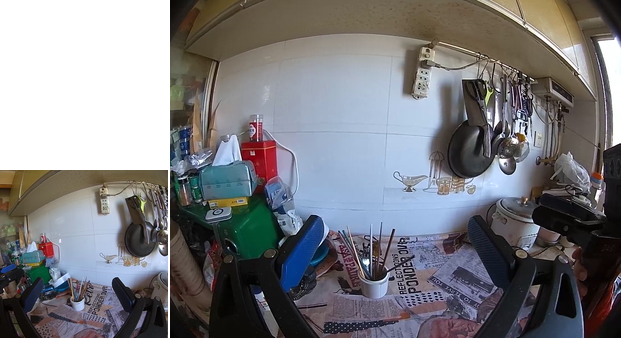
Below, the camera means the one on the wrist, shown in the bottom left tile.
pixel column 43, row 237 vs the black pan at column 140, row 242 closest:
The black pan at column 140, row 242.
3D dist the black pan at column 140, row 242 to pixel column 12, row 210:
109 cm.
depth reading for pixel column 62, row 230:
68 cm.
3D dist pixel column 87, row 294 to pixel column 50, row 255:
47 cm.
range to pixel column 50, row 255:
70 cm.
